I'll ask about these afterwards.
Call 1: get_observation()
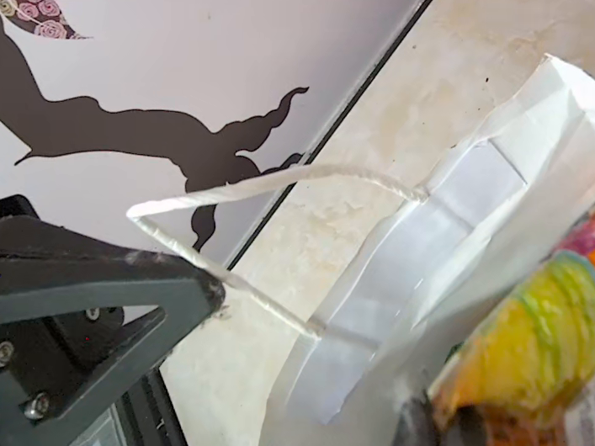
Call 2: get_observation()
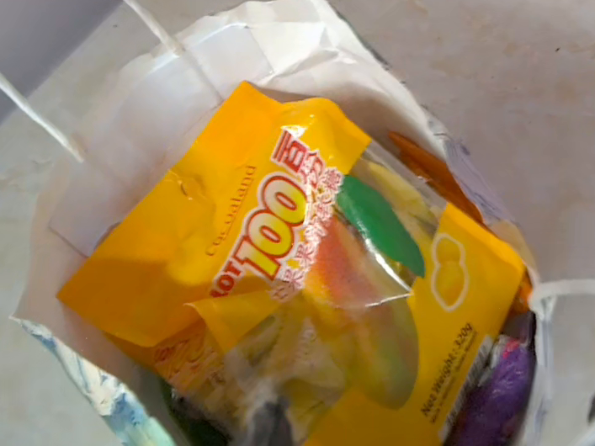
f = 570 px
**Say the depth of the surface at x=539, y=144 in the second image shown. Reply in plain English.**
In camera coordinates, the surface at x=539, y=144 in the second image shown has a depth of 0.467 meters.

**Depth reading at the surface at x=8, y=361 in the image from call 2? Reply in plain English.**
From the lens, the surface at x=8, y=361 in the image from call 2 is about 0.576 meters away.

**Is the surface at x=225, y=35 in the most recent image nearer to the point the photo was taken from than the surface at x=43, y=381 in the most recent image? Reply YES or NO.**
YES

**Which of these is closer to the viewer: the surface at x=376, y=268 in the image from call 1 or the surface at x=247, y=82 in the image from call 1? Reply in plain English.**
Comparing how far the surface at x=376, y=268 in the image from call 1 and the surface at x=247, y=82 in the image from call 1 are from the camera, the nearer is the surface at x=376, y=268 in the image from call 1.

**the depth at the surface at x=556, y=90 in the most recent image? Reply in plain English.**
The scene depth at the surface at x=556, y=90 in the most recent image is 0.480 meters.

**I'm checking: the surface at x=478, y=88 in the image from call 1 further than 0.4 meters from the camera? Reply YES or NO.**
YES

